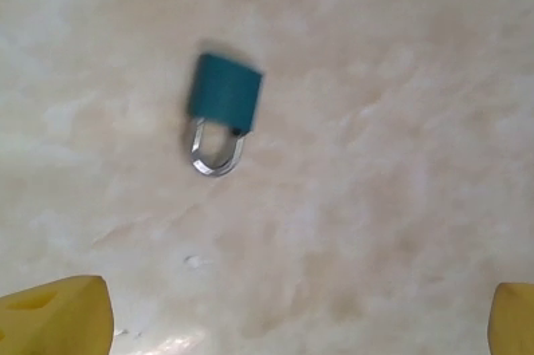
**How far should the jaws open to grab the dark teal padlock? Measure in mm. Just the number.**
34

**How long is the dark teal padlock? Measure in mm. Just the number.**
62

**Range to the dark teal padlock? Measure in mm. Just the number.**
278

